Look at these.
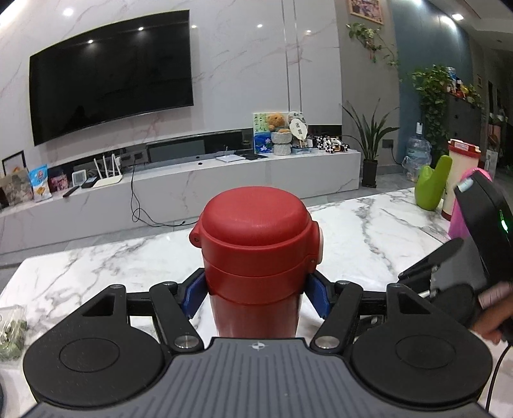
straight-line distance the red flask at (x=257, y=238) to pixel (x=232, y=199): 1.2 inches
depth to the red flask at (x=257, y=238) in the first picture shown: 4.0 inches
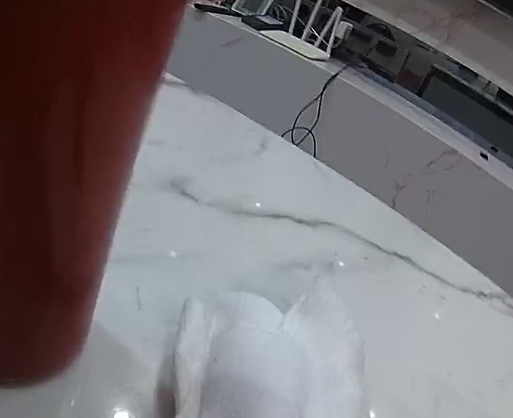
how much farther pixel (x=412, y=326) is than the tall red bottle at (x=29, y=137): 6.8 inches
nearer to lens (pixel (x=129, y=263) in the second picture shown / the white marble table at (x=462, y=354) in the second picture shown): Pixel (x=129, y=263) in the second picture shown
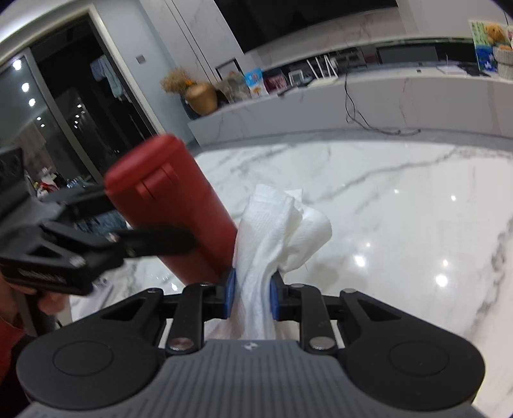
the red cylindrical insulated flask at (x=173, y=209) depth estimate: 5.3 inches
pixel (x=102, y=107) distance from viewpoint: 95.7 inches
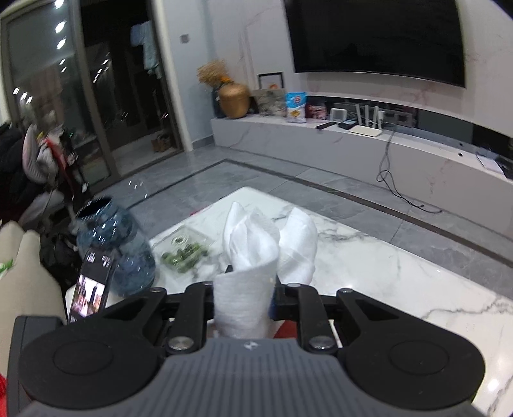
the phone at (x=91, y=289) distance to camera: 9.9 inches
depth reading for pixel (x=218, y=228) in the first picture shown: 4.2 inches
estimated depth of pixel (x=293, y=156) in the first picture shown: 62.8 inches
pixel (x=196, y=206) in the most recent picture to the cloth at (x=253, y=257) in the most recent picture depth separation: 55.0 inches
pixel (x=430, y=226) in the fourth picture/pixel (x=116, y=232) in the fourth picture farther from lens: Pixel (x=430, y=226) in the fourth picture
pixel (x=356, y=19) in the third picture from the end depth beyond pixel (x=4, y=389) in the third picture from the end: 58.1 inches
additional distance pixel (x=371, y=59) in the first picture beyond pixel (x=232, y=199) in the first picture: 60.8 inches
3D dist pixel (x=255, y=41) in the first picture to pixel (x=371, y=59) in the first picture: 43.2 inches
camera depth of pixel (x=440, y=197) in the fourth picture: 40.8 inches
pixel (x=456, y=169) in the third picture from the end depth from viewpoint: 51.9 inches
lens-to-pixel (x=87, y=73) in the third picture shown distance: 83.2 inches
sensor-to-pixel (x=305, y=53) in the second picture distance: 59.5 inches
